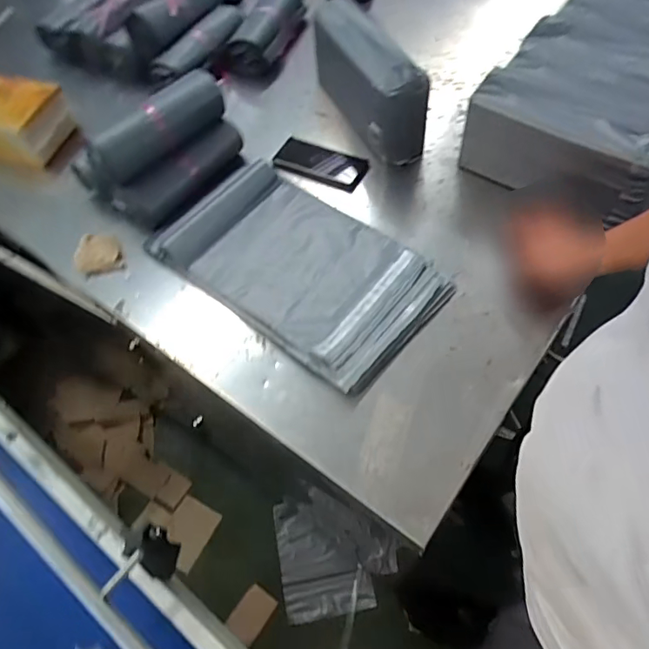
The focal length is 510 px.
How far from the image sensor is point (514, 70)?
81.1cm

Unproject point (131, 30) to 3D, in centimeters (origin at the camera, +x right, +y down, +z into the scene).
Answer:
(-40.2, -61.4, 105.3)

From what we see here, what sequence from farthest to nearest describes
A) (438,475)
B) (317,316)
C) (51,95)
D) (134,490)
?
(134,490) > (51,95) > (317,316) > (438,475)

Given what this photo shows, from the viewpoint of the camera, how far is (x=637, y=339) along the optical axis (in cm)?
30.5

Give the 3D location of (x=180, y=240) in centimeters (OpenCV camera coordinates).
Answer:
(-22.5, -13.1, 79.1)

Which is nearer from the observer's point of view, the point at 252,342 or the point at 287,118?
the point at 252,342

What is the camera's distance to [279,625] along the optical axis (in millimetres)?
1268

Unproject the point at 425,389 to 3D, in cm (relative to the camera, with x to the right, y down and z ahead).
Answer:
(13.6, 8.7, 68.0)

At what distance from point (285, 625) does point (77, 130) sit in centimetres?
124.7

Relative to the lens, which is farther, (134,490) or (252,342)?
(134,490)

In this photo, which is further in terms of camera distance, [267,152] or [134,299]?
[267,152]

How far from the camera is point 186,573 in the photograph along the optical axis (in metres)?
1.372

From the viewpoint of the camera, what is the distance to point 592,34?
2.799 ft

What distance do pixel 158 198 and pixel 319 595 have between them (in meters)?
1.057

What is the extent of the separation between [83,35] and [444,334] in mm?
1045

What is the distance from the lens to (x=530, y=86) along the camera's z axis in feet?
2.557

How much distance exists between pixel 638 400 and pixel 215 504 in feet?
4.537

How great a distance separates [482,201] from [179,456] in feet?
3.853

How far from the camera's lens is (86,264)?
0.822 m

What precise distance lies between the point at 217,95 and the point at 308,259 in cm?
35.6

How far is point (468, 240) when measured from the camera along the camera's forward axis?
2.635 ft

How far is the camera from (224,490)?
1512 millimetres

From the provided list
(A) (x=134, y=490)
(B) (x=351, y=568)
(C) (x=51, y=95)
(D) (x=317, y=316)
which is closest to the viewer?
(D) (x=317, y=316)
